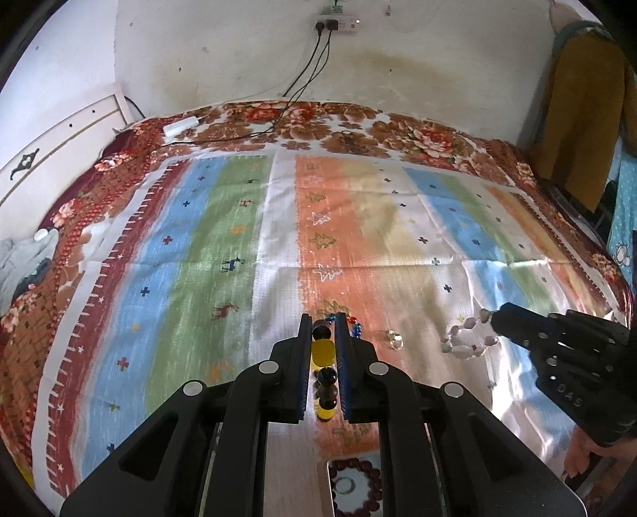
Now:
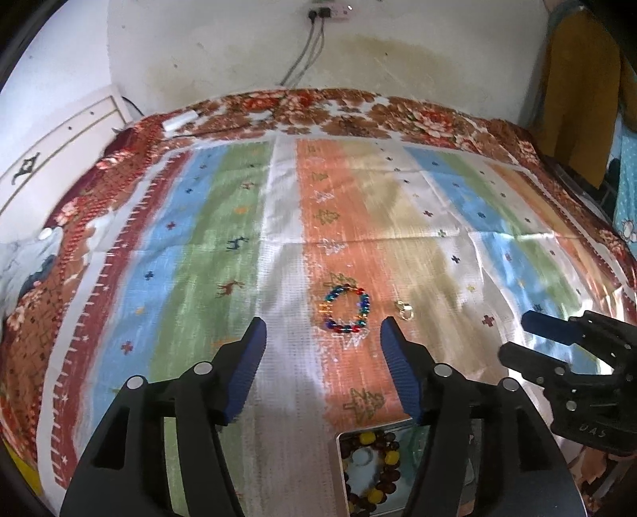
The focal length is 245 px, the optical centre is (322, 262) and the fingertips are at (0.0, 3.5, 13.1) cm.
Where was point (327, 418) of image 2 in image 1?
[317, 442]
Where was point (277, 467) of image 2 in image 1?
[271, 487]
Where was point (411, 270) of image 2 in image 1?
[404, 300]
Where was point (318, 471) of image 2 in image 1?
[309, 493]
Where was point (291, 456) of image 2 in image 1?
[284, 478]
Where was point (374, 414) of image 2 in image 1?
[361, 439]
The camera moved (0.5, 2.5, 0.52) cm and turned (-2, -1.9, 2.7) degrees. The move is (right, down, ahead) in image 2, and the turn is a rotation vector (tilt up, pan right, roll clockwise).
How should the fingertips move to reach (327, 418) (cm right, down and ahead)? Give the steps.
Same point in image 1: (317, 442)
Lens distortion: too large to triangulate
Depth ≈ 19.8 cm
Right of the camera ≈ 0.4 cm
Down from the camera ≈ 14.8 cm
From the fingertips = (right, down, depth) - fingertips = (0.4, 14.8, 19.8) - (0.0, 3.5, 13.1) = (0.4, 11.3, 6.7) cm
Would the fingertips close on that exact spot? no
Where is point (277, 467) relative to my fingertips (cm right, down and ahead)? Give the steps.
Same point in image 1: (271, 487)
Lens distortion: too large to triangulate
Depth ≈ 15.7 cm
Right of the camera ≈ -4.0 cm
Down from the camera ≈ 18.1 cm
From the fingertips = (right, down, depth) - fingertips = (-4.0, 18.1, 15.7) - (0.0, 3.5, 13.1) = (-4.0, 14.6, 2.6) cm
Would the fingertips close on that exact spot? no
